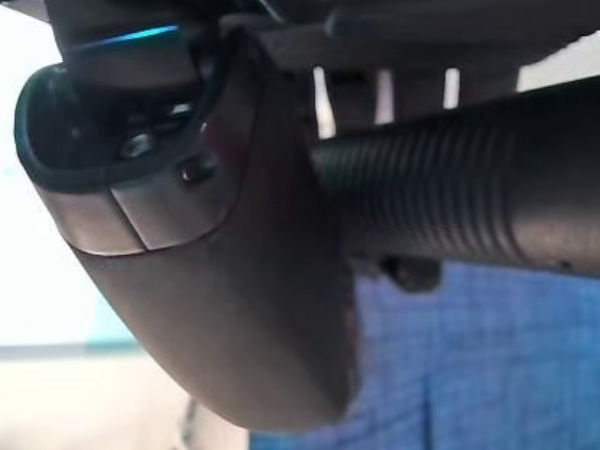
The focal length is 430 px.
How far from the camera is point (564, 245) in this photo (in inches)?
2.67

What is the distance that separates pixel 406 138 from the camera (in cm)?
8.8

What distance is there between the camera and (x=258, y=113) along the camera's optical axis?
2.53 inches

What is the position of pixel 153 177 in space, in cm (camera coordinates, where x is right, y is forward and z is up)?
(-1.7, 5.6, 0.6)

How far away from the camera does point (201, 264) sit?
6.3 centimetres

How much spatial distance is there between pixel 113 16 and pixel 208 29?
0.011 m

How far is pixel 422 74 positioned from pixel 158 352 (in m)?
0.086

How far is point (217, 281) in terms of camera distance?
66mm

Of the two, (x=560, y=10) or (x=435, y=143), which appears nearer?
(x=560, y=10)

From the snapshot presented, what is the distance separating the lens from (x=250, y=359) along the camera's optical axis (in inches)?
3.04

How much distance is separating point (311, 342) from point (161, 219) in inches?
1.42

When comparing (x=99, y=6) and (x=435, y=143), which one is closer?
(x=99, y=6)

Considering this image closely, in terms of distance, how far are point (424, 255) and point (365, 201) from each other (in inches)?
0.72

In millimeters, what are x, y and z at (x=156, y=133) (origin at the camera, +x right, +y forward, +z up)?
(-18, 58, 12)

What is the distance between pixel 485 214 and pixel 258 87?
0.147ft

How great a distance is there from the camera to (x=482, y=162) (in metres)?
0.075

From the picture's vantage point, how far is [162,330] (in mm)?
72

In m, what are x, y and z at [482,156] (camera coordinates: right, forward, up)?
(0.033, 0.075, 0.012)

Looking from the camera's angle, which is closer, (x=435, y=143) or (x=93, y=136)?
(x=93, y=136)

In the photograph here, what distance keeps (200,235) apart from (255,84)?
0.023 m

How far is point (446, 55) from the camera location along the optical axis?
69 mm
